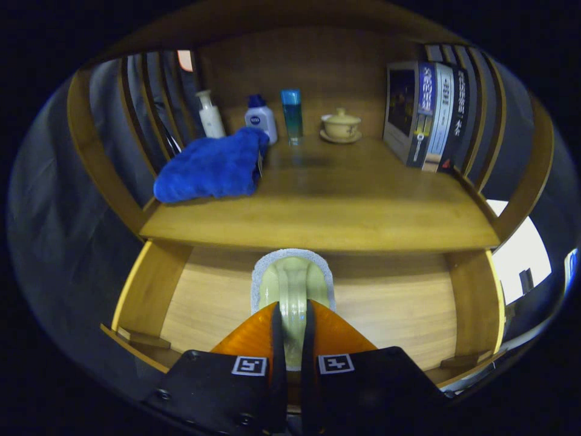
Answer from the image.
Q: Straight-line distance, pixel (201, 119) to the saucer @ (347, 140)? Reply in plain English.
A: The distance from pixel (201, 119) to the saucer @ (347, 140) is 32.7 centimetres.
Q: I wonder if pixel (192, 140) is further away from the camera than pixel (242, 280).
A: yes
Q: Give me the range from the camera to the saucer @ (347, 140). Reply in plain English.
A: The depth at the saucer @ (347, 140) is 38.2 centimetres.
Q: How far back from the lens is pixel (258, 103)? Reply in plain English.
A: Measured from the camera, pixel (258, 103) is 34.5 centimetres away.
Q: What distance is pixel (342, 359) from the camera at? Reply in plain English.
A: The distance between the lens and pixel (342, 359) is 5.8 centimetres.
